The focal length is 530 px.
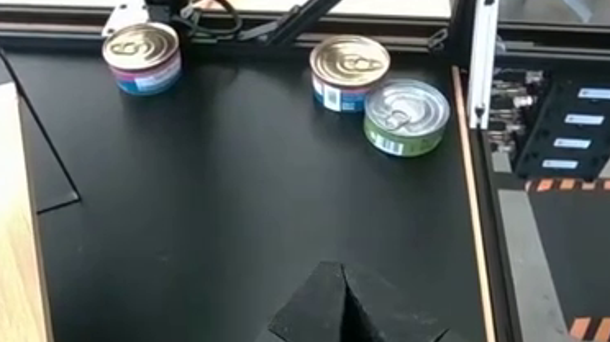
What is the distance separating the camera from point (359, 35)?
69.6cm

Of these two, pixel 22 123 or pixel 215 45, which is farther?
pixel 215 45

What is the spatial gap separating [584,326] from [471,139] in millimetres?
1003

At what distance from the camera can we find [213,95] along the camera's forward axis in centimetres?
63.0

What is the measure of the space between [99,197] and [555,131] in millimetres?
568

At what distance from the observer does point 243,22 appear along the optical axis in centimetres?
69.2

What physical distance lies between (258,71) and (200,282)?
0.29m

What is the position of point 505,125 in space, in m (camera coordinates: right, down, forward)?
(0.278, -0.063, 0.741)

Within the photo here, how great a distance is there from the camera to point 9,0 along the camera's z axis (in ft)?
2.46

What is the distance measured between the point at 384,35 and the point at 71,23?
0.42 m

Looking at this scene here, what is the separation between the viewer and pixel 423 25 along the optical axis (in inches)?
26.77

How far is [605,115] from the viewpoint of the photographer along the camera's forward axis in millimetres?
671

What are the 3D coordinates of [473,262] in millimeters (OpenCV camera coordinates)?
(153, 84, 482)

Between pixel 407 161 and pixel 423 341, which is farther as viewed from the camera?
pixel 407 161

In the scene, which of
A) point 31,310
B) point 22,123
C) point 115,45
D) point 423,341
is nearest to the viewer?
point 423,341

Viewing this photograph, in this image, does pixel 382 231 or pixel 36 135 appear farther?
pixel 36 135

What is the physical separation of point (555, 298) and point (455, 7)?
1042mm

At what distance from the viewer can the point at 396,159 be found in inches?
22.16

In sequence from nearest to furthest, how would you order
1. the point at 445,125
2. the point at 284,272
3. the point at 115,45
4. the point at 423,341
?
the point at 423,341 < the point at 284,272 < the point at 445,125 < the point at 115,45

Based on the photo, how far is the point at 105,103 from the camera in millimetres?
623

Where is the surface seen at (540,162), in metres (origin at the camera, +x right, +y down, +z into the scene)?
(0.329, -0.011, 0.746)

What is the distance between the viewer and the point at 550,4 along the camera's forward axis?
227.3cm

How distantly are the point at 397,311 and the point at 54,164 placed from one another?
1.829 feet
